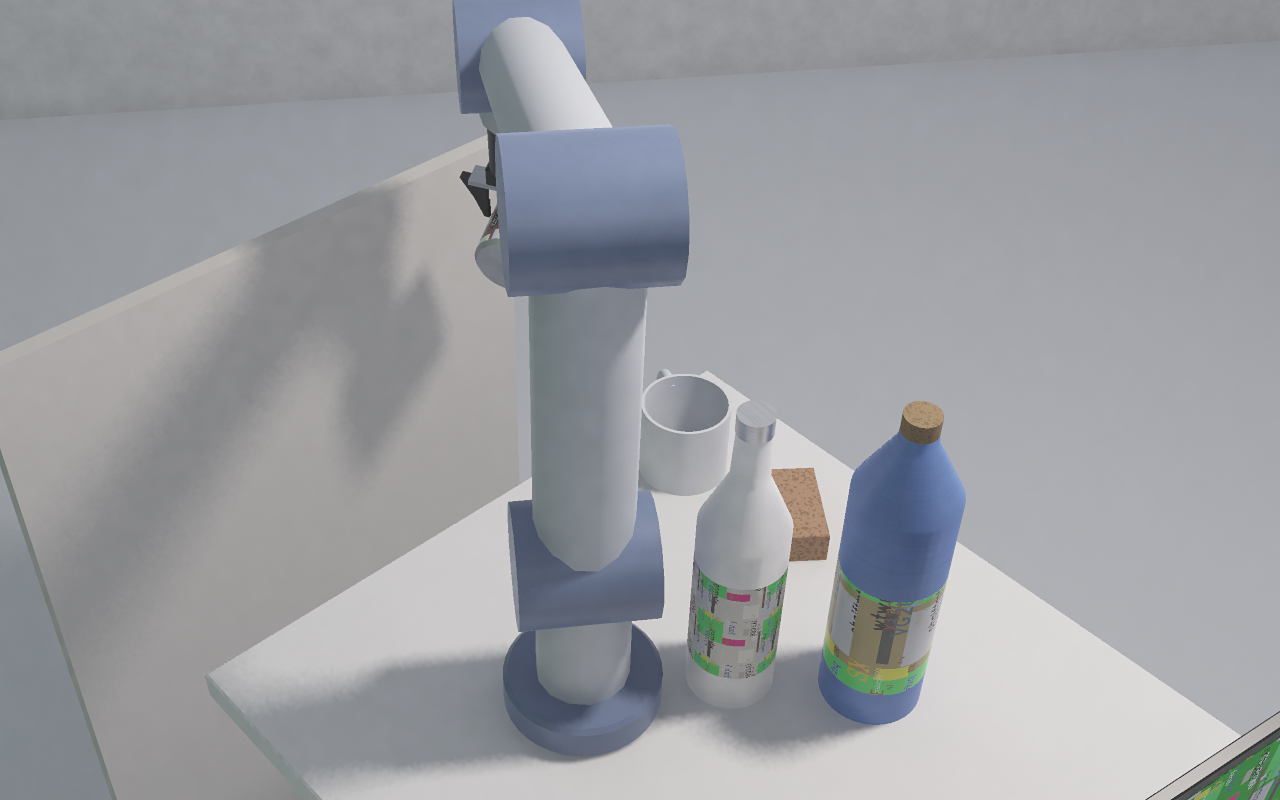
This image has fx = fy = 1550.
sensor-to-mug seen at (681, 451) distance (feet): 4.8
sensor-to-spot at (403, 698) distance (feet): 4.3
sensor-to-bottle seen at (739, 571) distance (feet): 3.9
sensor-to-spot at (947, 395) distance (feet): 9.4
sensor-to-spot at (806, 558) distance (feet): 4.7
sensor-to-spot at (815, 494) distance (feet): 4.8
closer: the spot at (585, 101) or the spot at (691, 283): spot at (585, 101)
